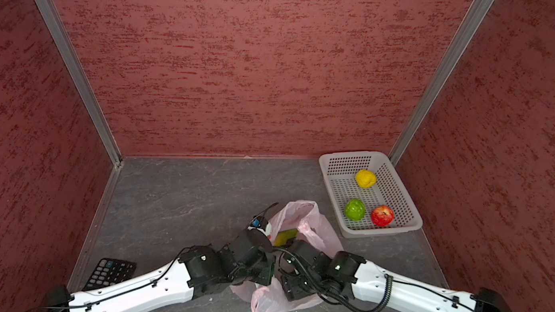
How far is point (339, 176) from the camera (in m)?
1.162
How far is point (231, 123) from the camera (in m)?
1.127
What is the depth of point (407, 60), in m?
0.944
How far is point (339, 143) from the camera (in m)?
1.211
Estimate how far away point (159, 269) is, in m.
0.489
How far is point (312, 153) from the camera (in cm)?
124.7
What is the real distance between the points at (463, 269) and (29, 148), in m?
1.293
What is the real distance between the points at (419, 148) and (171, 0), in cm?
100.1
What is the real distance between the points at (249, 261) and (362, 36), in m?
0.767
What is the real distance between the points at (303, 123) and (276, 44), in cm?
33.4
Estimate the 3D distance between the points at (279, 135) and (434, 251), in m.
0.700
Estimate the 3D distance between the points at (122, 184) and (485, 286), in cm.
111.8
